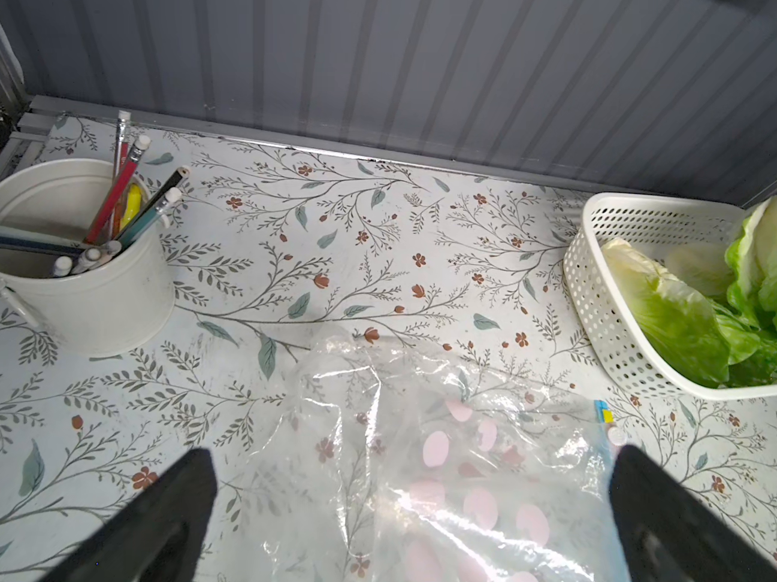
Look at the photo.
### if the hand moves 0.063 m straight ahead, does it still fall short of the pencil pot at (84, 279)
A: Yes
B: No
A

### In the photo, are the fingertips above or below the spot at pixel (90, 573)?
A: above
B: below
A

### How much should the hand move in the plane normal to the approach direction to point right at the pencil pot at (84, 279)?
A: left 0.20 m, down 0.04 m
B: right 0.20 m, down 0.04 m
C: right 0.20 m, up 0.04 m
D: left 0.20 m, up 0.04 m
A

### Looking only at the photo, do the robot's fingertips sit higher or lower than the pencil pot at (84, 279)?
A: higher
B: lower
B

